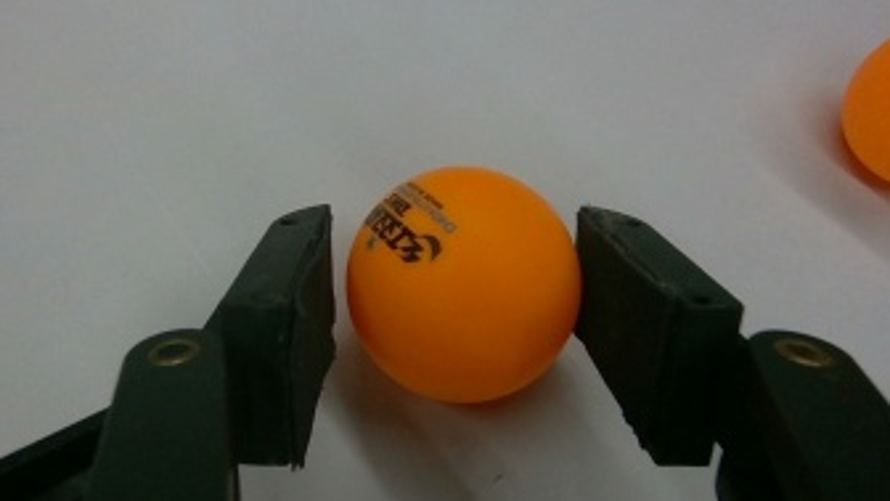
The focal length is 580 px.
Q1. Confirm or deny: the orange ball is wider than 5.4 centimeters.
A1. no

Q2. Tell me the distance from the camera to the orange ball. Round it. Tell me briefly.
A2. Estimated at 7 centimeters.

